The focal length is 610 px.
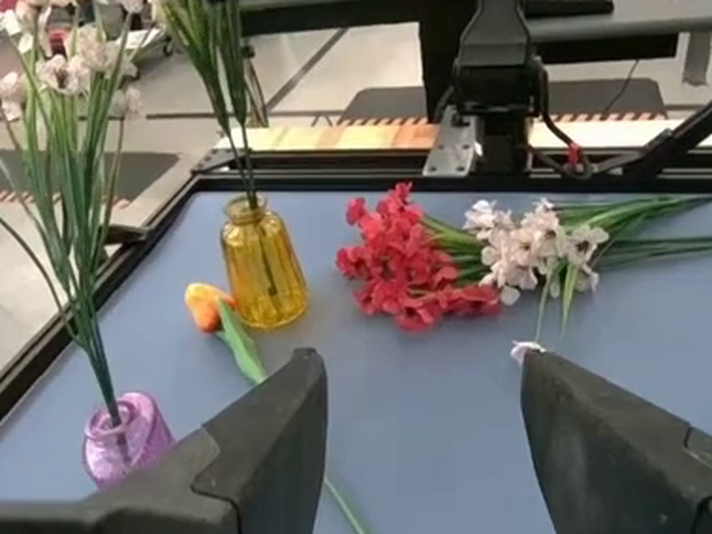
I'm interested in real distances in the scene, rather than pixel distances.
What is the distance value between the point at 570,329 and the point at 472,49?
0.287 m

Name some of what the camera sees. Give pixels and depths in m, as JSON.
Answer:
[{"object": "yellow vase", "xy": [265, 264], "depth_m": 0.501}, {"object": "white spray", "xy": [55, 64], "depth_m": 0.346}]

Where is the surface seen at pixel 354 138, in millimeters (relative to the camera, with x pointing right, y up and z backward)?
(-2, 172, -813)

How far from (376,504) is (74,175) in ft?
0.878

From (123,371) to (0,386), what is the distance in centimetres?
9.7

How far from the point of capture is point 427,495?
1.246 feet

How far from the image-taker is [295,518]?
82 millimetres

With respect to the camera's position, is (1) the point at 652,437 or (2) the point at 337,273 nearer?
(1) the point at 652,437

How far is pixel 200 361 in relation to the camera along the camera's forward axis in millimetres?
512

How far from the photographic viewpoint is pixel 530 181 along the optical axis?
64.0cm

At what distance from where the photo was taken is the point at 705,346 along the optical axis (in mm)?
438

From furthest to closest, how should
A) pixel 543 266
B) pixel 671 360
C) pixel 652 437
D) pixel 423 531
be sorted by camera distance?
1. pixel 543 266
2. pixel 671 360
3. pixel 423 531
4. pixel 652 437

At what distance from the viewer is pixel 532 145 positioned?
2.223 ft

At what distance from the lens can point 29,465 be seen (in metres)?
0.451

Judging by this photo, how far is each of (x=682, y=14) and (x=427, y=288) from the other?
0.665 metres

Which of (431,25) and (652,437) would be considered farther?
(431,25)

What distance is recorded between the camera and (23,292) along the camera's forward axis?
227.1cm

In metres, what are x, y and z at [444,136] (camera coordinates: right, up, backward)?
(0.107, 0.157, -0.730)
